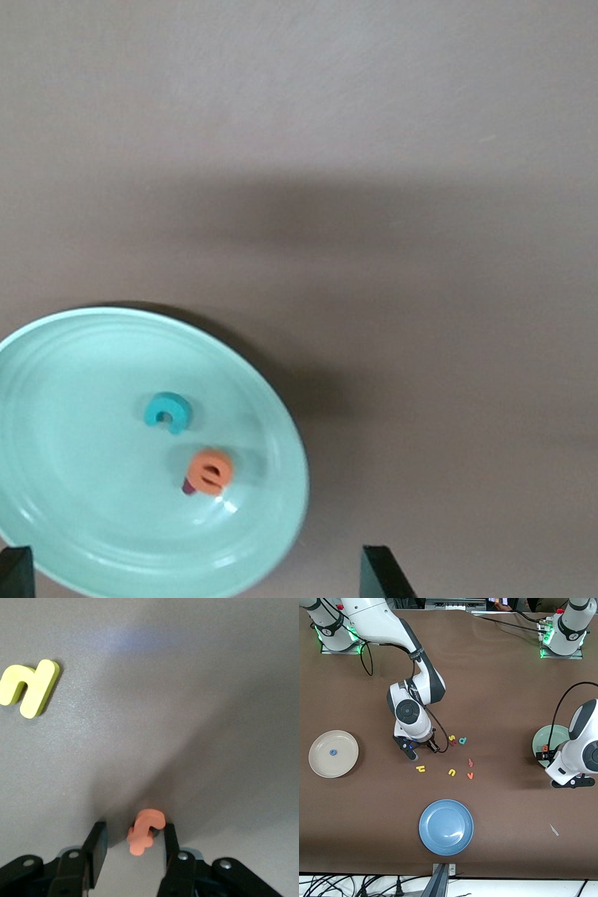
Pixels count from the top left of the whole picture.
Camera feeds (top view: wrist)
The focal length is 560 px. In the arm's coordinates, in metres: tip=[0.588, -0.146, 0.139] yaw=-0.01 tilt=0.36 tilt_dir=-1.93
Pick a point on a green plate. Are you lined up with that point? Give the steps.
Green plate: pixel (60, 430)
Spot straight below the gripper: (243, 371)
Offset right in the picture ~ -0.110 m
Offset up in the picture ~ -0.050 m
Picture right, in the arm's axes = (cos(yaw), sin(yaw)) = (cos(-0.01), sin(-0.01)) = (1.000, -0.010)
Picture up, in the arm's axes = (-sin(yaw), cos(yaw)) = (0.010, 1.000)
Move = offset right * picture right + offset up * picture up = -0.110 * (1.000, -0.010) + (-0.050) * (0.010, 1.000) = (-0.111, -0.049) m
Target = tip + move = (0.588, -0.146) + (-0.111, -0.049) = (0.477, -0.195) m
Length of the move = sqrt((-0.111)**2 + (-0.049)**2) = 0.121 m
Lined up (within 0.02 m)? 0.121 >= 0.02, so no
